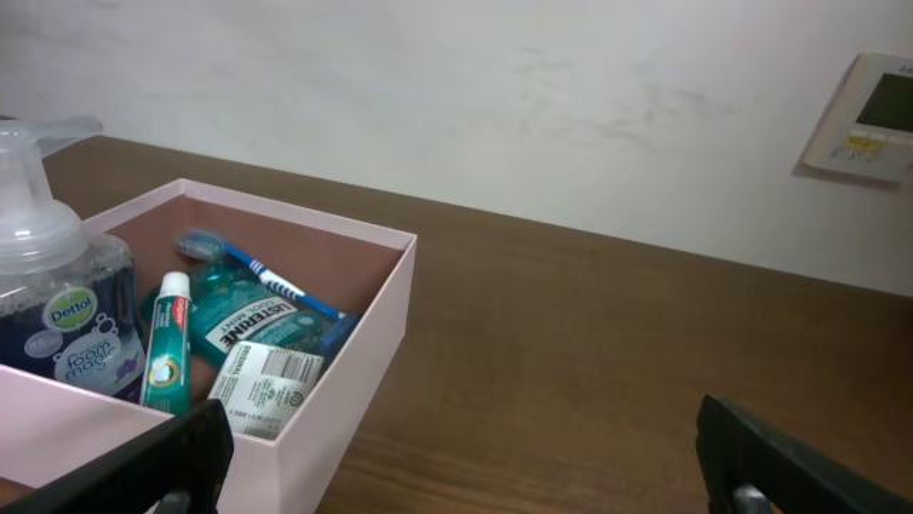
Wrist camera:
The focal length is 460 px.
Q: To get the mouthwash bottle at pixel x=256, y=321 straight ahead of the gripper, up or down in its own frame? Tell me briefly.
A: You'd move down.
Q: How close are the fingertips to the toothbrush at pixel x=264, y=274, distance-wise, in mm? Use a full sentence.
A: The straight-line distance between the gripper tips and the toothbrush at pixel x=264, y=274 is 306 millimetres.
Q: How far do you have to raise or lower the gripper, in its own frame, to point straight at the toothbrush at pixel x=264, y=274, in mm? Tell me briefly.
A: Go 93 millimetres down.
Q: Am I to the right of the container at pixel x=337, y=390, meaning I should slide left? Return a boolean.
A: true
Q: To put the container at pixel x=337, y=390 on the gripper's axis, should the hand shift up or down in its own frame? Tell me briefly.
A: Move the gripper down.
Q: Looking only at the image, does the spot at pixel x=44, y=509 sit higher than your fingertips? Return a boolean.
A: False.
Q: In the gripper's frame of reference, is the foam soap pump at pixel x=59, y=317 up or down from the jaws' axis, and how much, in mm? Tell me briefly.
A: It's 51 millimetres down.
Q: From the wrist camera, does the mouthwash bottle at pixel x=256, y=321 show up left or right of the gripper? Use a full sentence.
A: To bring the tool in line with the mouthwash bottle at pixel x=256, y=321, nudge it left.
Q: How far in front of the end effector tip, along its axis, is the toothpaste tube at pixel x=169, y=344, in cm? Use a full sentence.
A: In the pointing direction, the distance still to close between the jaws and the toothpaste tube at pixel x=169, y=344 is 16.0 centimetres.
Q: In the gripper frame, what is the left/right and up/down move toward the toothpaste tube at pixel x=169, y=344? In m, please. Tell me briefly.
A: Go 0.174 metres left and 0.095 metres down.
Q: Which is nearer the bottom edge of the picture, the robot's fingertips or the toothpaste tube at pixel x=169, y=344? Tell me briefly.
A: The robot's fingertips are closer to the bottom edge than the toothpaste tube at pixel x=169, y=344.
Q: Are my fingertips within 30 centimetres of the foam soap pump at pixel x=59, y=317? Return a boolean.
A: true
